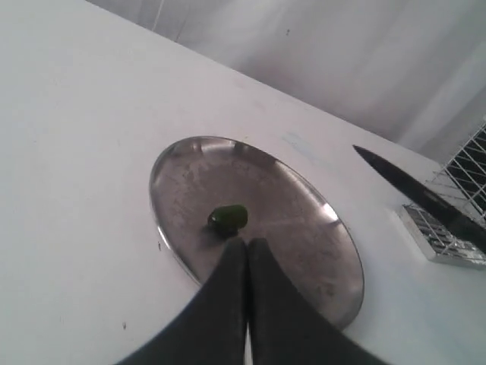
I'd like to know the width of the vegetable. Use metres. Digits only.
Answer: 0.030
Can you tell how far the vegetable is from the camera in metres? Digits only.
Answer: 0.355
